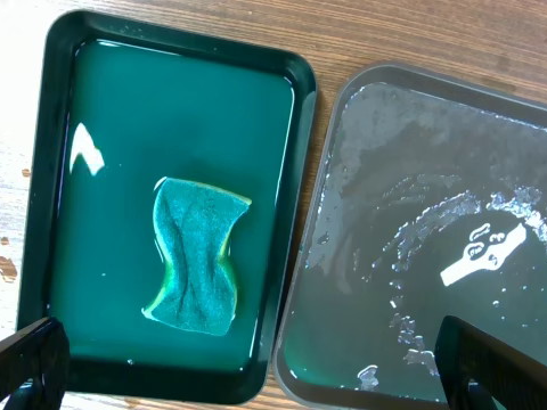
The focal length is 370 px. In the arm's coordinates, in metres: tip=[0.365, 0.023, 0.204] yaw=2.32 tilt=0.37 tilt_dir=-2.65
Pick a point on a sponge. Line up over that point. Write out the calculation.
Sponge: at (199, 210)
Spot straight below the gripper: (226, 227)
Error right in the image ≈ -0.020 m
Error up in the image ≈ 0.013 m
Image right, in the arm's axes = (cos(yaw), sin(yaw)) = (cos(2.32), sin(2.32)) = (-0.681, 0.732)
Image up, in the arm's axes = (-sin(yaw), cos(yaw)) = (-0.732, -0.681)
Move = error right × image right + error up × image up = -0.020 × (-0.681, 0.732) + 0.013 × (-0.732, -0.681) = (0.004, -0.023) m
Goal = tip + move = (0.365, 0.023) + (0.004, -0.023) = (0.369, 0.000) m
Distance to move = √(0.004² + (-0.023)²) = 0.023 m
Already lined up (within 0.02 m)? 0.023 ≥ 0.02, so no
